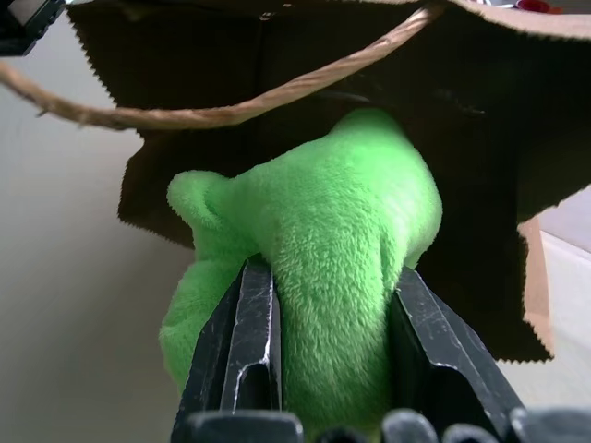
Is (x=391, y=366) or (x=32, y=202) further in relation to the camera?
(x=32, y=202)

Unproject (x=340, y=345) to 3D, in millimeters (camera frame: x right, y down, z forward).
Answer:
(9, 23, 67)

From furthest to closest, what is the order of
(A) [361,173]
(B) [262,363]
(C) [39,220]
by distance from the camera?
(C) [39,220] > (A) [361,173] > (B) [262,363]

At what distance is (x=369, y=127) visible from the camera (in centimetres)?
11.5

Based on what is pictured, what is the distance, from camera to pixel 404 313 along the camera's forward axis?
66 millimetres

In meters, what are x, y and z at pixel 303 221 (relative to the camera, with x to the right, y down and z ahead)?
(0.003, 0.000, 0.077)

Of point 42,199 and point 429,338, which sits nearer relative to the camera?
point 429,338

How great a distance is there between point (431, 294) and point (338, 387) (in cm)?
2.5

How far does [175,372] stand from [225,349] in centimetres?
3.6

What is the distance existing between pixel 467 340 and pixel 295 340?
0.030m

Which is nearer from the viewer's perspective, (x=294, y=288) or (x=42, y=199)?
(x=294, y=288)

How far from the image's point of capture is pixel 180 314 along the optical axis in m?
0.097

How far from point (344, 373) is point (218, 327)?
0.024 metres

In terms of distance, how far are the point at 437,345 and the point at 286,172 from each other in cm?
5.0

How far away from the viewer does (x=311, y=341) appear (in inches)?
2.66

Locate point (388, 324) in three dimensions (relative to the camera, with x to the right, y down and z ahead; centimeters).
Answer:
(1.9, 2.0, 6.9)

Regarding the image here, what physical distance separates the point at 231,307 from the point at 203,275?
38mm

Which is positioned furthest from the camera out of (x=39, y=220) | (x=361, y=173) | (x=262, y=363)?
(x=39, y=220)

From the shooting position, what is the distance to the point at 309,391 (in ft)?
0.219

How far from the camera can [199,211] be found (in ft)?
0.357

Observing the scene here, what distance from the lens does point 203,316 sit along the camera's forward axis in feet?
0.303

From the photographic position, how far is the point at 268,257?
81mm

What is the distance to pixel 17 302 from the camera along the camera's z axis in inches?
9.41
